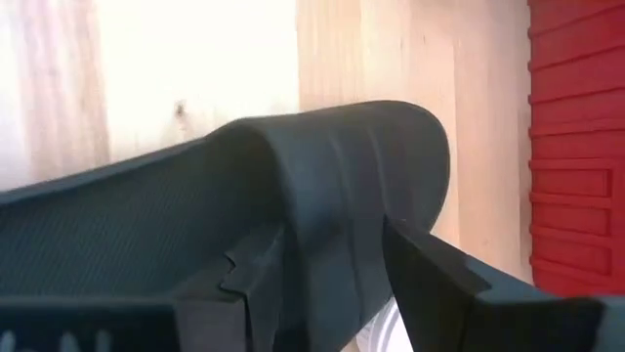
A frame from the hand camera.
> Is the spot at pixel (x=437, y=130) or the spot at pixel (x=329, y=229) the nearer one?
the spot at pixel (x=329, y=229)
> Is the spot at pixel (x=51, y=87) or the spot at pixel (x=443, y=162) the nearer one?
the spot at pixel (x=51, y=87)
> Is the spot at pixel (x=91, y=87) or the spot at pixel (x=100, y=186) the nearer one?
the spot at pixel (x=100, y=186)
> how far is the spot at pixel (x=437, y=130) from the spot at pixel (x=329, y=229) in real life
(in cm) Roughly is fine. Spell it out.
eleven centimetres
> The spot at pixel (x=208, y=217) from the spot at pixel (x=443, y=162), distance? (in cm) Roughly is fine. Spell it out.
fourteen centimetres
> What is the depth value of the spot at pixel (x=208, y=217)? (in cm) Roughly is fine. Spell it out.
thirteen centimetres
